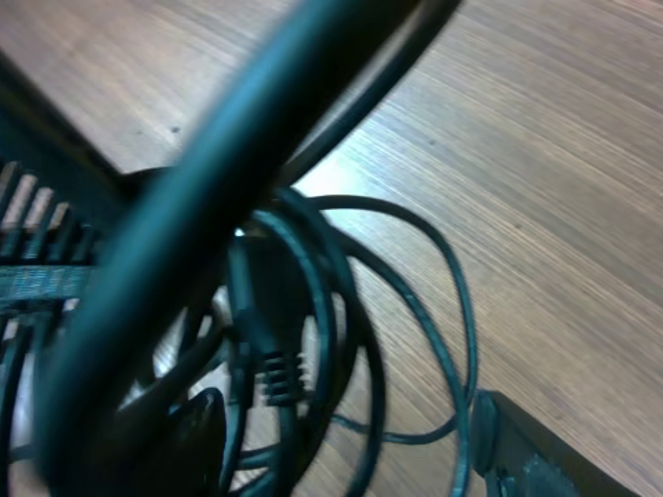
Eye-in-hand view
Depth estimate for the ribbed moulded plug at (279, 366), please. Report lengths in cm.
About 10cm.
How much distance lies between the spot at pixel (561, 87) and the ribbed moulded plug at (279, 366), point to point in cm?
About 38cm.
The spot at pixel (619, 453) and the spot at pixel (561, 87): which is further from the camera?
The spot at pixel (561, 87).
what depth is the spot at pixel (640, 173) at
Report lengths in cm.
About 33cm.
How far into the scene is the spot at pixel (348, 218), counting from the camera in cm?
About 38cm.
What is the Euclidean distance between the spot at pixel (348, 218) and the spot at pixel (640, 173) in cm?
About 23cm.
